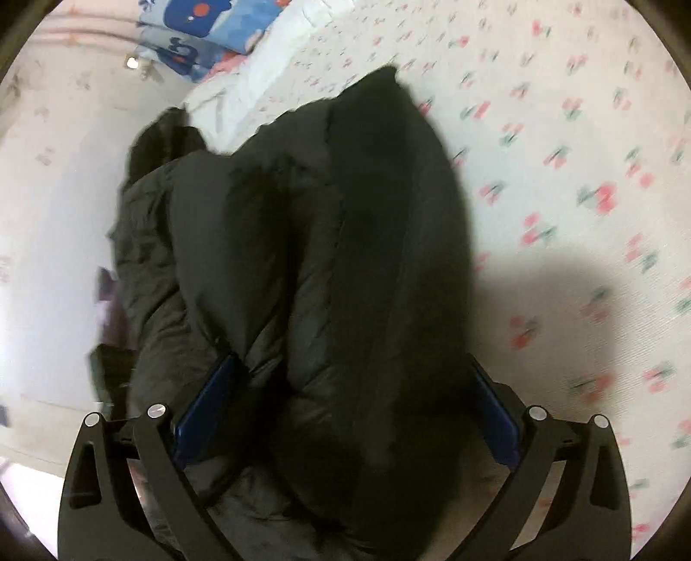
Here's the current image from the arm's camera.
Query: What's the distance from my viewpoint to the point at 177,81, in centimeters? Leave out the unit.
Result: 74.2
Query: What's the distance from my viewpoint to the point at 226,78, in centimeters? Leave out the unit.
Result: 65.1
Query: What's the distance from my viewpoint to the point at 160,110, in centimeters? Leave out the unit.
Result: 85.6
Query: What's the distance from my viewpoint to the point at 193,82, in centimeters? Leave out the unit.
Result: 70.5
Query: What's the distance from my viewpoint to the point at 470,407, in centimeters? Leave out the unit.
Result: 9.3
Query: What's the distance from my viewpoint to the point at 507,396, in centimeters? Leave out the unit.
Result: 7.5
